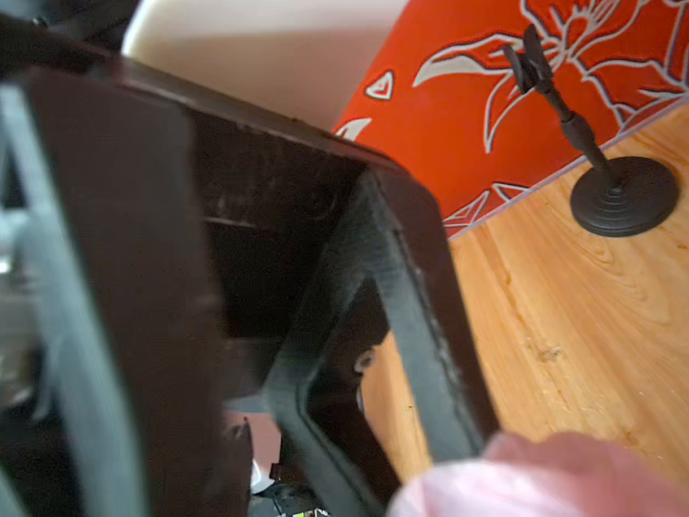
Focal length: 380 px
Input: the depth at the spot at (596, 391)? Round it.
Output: 40 cm
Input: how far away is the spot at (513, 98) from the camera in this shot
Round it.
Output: 53 cm
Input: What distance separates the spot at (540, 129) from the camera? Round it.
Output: 57 cm
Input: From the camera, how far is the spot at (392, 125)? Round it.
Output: 54 cm
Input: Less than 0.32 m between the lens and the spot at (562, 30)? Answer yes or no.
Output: no
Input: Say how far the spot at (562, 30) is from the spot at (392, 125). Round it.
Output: 25 cm
